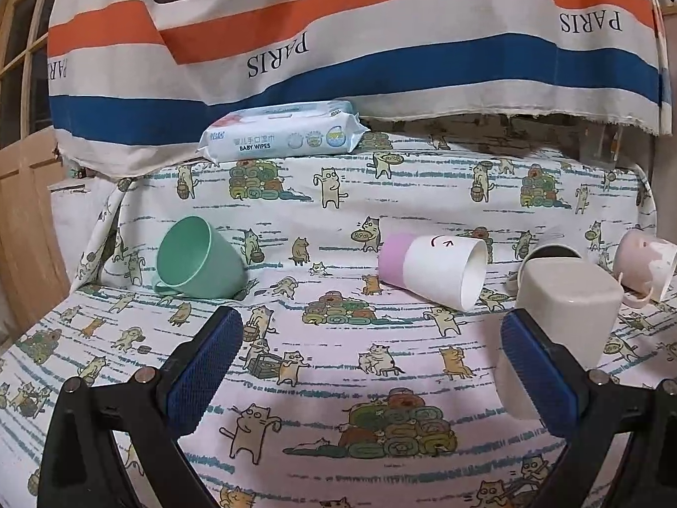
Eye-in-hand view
Q: Asked to hand over the right-hand one of the two as seen in the picture, which would you give, the green cup near (214, 275) or the pink-and-white cup near (445, 271)?
[1] the green cup [2] the pink-and-white cup
A: [2] the pink-and-white cup
Q: Which way, right or left, is the correct direction to pan the camera to centre the green cup near (214, 275)?
[1] left [2] right
A: [1] left
Q: To keep a napkin apart from the pink-and-white cup near (445, 271), which side of the photo, right or left, should it be placed on?
[1] left [2] right
A: [1] left
